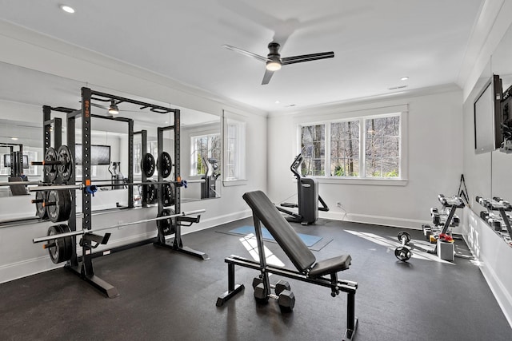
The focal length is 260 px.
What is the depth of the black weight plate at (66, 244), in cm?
270.9
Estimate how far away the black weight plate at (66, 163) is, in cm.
266.2
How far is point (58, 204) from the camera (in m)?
2.658
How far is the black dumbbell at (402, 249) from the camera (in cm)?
321.7
